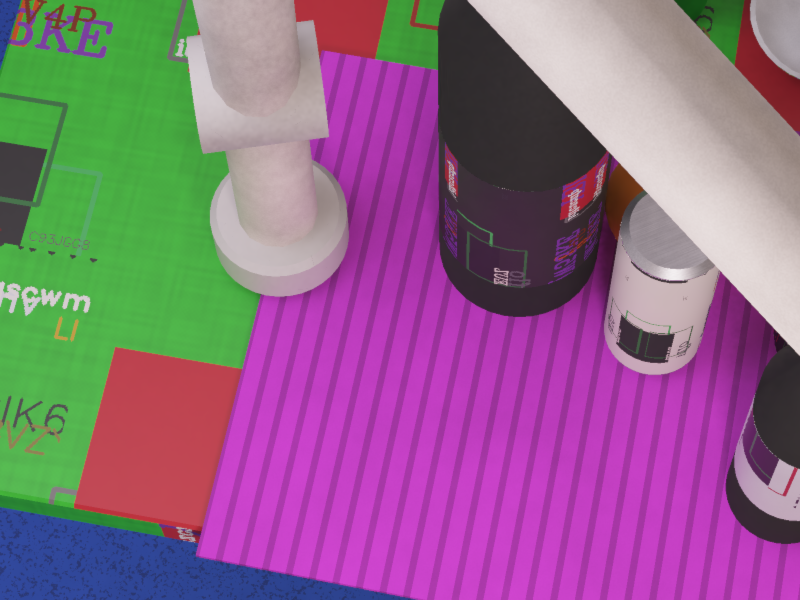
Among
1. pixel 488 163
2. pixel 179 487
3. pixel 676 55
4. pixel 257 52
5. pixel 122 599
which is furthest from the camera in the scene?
pixel 122 599

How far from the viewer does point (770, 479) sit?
3.587ft

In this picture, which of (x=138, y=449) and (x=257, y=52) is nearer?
(x=257, y=52)

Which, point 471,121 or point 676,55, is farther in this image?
point 471,121

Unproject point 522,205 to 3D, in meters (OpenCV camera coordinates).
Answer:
(0.060, -0.046, 1.094)

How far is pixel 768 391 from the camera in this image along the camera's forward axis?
3.430 feet

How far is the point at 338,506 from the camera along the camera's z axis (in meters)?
1.18

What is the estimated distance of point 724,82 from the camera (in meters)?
0.65

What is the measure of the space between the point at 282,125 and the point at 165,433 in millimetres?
217

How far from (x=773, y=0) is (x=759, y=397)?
32.6cm

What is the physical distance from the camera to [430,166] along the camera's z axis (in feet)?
4.13

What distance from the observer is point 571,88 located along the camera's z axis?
64.9 cm

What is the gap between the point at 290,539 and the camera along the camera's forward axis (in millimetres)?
1174

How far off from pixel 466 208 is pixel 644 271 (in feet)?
0.32

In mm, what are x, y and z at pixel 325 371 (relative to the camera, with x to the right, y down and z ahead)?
(-40, 39, 1212)

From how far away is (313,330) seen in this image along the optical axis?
4.007 ft

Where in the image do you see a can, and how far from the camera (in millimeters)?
(657,292), 1104 millimeters

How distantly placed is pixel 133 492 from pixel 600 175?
303 millimetres
